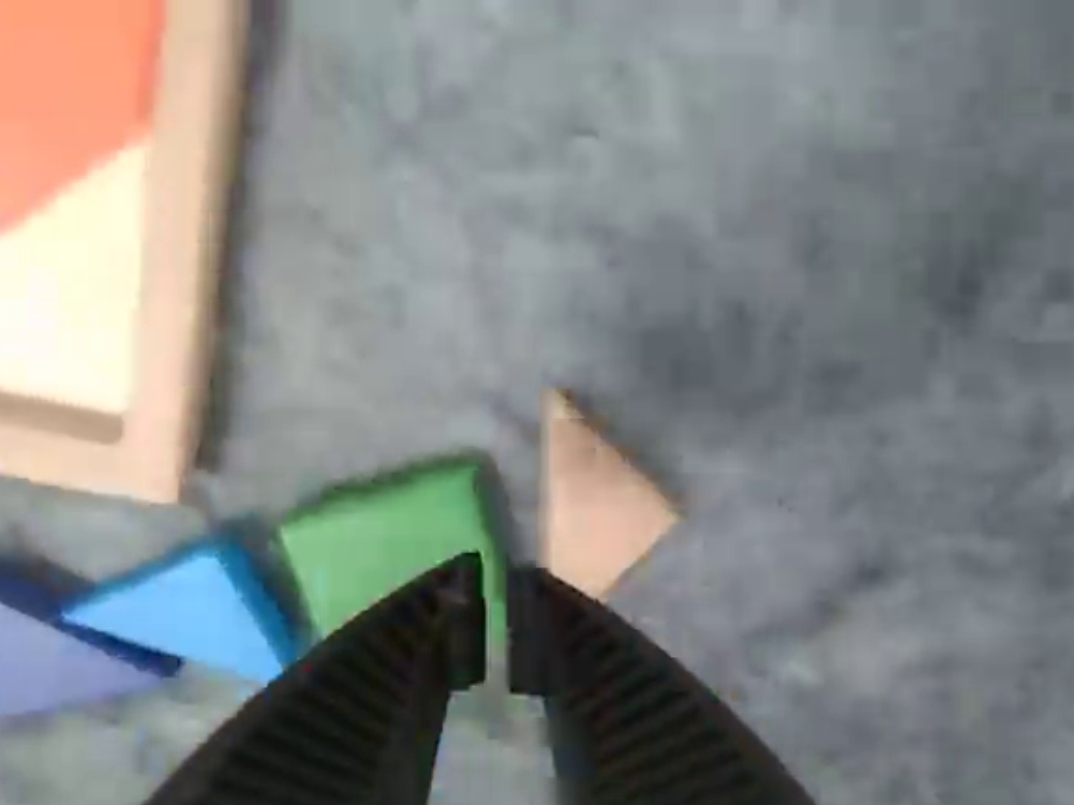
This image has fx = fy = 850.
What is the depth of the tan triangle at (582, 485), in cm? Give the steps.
True size ≈ 2.1 cm
Opposite edges: (538, 528), (619, 450)
Apparent size = √((619 − 538)² + (528 − 450)²) = 112 px
Depth = focal length × true size ÷ apparent size = 850 × 2.1 ÷ 112 = 15.9 cm
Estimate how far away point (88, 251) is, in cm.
14.0
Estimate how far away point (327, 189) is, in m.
0.14
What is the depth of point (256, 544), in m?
0.16
